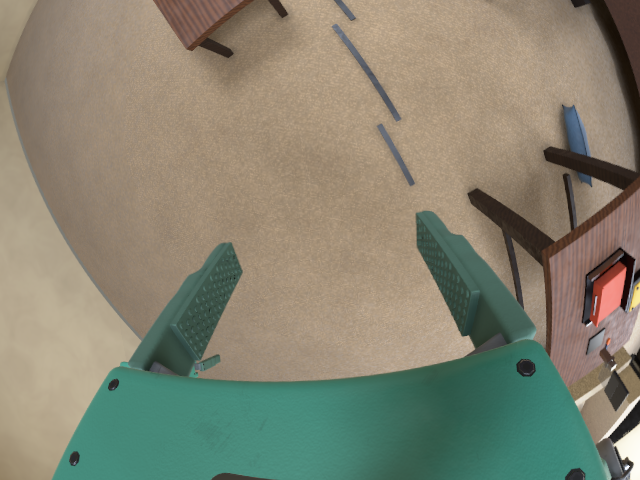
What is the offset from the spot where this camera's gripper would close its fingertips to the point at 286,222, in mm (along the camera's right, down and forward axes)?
(-194, -103, 1351)

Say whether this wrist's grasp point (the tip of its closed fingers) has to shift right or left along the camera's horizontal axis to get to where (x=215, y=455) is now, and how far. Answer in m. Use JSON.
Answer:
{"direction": "left", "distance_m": 0.020}

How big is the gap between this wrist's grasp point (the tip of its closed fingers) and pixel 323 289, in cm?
154.9

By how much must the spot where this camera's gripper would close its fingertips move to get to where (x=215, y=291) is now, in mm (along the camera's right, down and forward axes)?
(-54, 23, -25)

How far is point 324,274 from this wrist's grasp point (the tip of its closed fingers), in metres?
1.483

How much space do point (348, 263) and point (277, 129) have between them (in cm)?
86.5

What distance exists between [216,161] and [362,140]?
82.3 centimetres

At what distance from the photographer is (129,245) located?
5.736 ft

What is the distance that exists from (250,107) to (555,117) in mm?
1782

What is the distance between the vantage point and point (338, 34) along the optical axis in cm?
101.8

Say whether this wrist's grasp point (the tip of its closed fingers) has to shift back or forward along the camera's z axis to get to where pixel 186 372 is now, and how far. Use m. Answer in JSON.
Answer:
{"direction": "back", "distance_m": 0.057}

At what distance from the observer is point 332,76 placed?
1.130 metres

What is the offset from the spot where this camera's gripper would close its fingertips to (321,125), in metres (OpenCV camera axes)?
(0.006, -0.582, 1.100)

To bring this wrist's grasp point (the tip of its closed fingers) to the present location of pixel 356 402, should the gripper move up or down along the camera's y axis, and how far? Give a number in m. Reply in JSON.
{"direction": "down", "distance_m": 0.025}

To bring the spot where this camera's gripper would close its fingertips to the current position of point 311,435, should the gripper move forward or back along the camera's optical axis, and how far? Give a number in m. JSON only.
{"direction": "back", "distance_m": 0.111}

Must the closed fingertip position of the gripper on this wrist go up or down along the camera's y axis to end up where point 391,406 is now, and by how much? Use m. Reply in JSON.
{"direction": "down", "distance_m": 0.025}

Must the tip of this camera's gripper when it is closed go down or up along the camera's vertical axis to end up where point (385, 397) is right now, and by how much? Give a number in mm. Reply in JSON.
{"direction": "down", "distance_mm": 25}

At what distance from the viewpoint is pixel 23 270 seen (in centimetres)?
132.8

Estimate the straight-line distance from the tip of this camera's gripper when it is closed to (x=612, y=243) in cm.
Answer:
110.5

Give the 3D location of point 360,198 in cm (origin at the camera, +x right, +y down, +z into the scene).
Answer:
(21.7, -22.2, 138.5)
